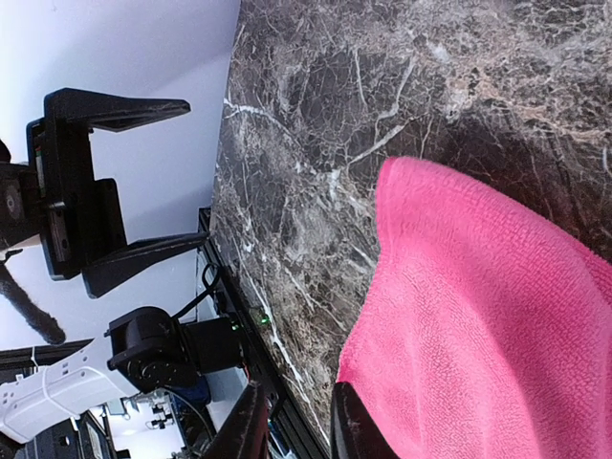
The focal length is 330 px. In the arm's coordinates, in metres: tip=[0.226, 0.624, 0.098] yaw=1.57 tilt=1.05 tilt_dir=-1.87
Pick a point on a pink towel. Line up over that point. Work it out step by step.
Pink towel: pixel (476, 351)
Where the gripper would land: (427, 339)
Gap right in the picture ≈ 0.025 m
Gap up in the picture ≈ 0.006 m (measured in the arm's xy plane; from this camera angle, the point appears below the landing spot)
Picture right, in the arm's axes = (cos(yaw), sin(yaw)) = (cos(1.57), sin(1.57)) = (0.001, 1.000)
Picture up, in the arm's axes = (-sin(yaw), cos(yaw)) = (-1.000, 0.001)
Move = gap right * picture right + gap up * picture up = 0.025 * (0.001, 1.000) + 0.006 * (-1.000, 0.001) = (-0.006, 0.025) m
New position = tip + move = (0.226, 0.624) + (-0.006, 0.025) = (0.220, 0.649) m
Length of the move = sqrt((-0.006)^2 + 0.025^2) = 0.026 m
Lined up before the move (within 0.02 m)? 0.026 >= 0.02, so no
